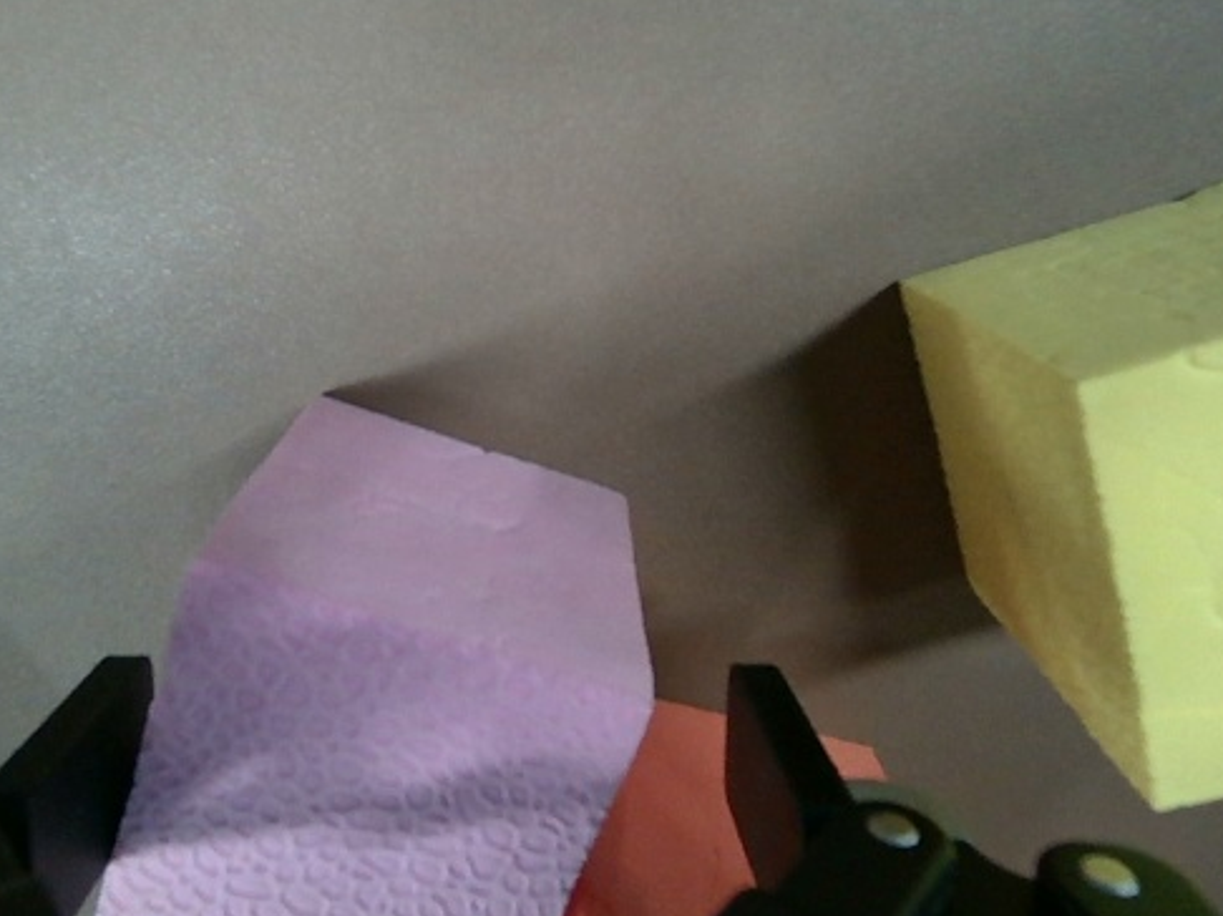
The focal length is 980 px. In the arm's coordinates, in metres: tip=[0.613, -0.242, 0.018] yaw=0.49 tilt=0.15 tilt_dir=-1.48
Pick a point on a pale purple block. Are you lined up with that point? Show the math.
Pale purple block: pixel (403, 710)
Going straight down, the gripper lands at: (442, 714)
Gap right in the picture ~ 0.001 m
Gap up in the picture ~ 0.028 m
Picture right, in the arm's axes = (cos(yaw), sin(yaw)) = (cos(0.49), sin(0.49)) = (0.882, 0.471)
Picture up, in the arm's axes = (-sin(yaw), cos(yaw)) = (-0.471, 0.882)
Move = gap right * picture right + gap up * picture up = 0.001 * (0.882, 0.471) + 0.028 * (-0.471, 0.882) = (-0.012, 0.025) m
New position = tip + move = (0.613, -0.242) + (-0.012, 0.025) = (0.601, -0.217) m
Length of the move = sqrt((-0.012)**2 + 0.025**2) = 0.028 m
Lined up (within 0.02 m)? 0.028 >= 0.02, so no
